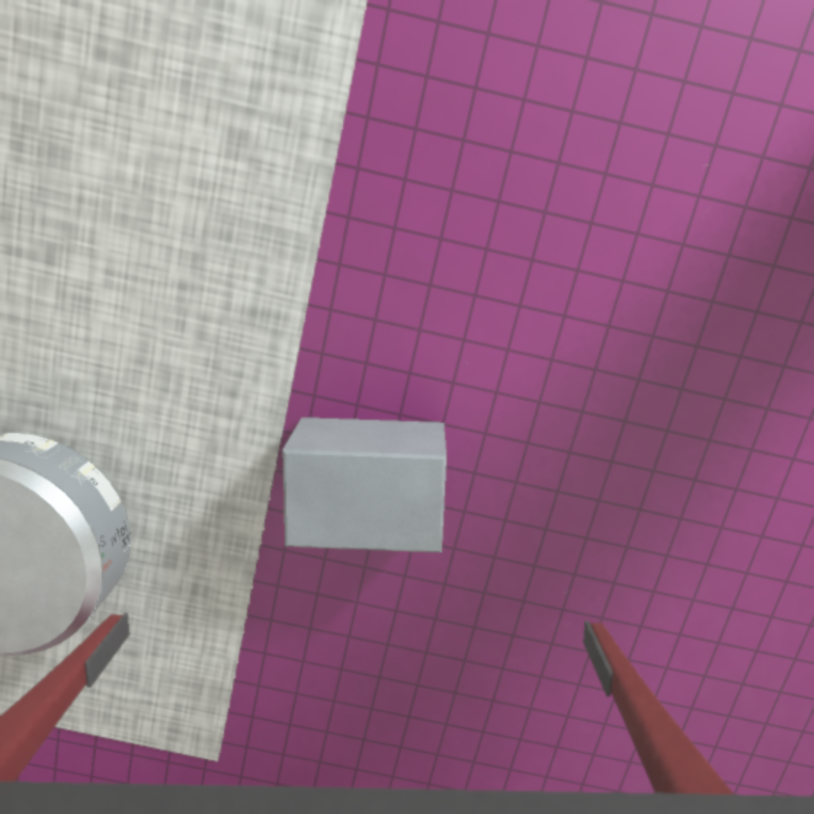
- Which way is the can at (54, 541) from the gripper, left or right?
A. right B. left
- B.
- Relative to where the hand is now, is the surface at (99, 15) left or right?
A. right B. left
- B.
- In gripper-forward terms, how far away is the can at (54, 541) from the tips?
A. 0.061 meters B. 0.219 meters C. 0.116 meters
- C.
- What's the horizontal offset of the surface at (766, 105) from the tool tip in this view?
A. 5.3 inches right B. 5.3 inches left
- A.
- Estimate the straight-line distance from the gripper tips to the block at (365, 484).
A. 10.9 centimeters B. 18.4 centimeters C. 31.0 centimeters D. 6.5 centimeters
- A.
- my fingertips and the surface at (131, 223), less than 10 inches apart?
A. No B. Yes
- B.
